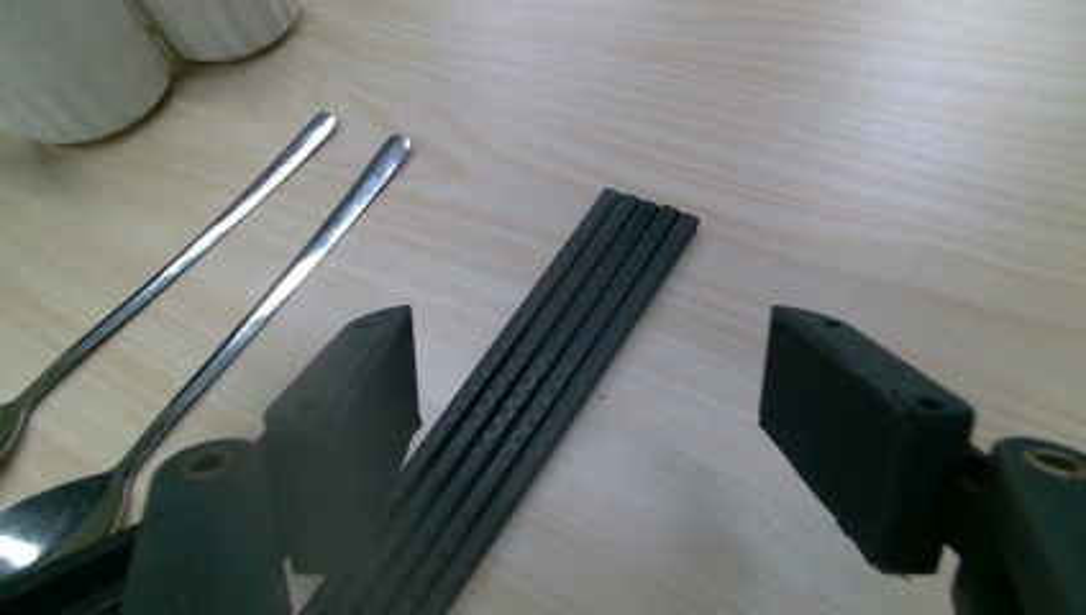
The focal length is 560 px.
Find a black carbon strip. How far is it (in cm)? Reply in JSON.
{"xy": [493, 442], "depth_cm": 14.0}
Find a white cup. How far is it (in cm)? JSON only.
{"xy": [85, 67], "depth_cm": 19.8}
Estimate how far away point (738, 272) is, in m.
0.16
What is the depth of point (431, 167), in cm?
19.7
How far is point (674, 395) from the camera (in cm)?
14.5
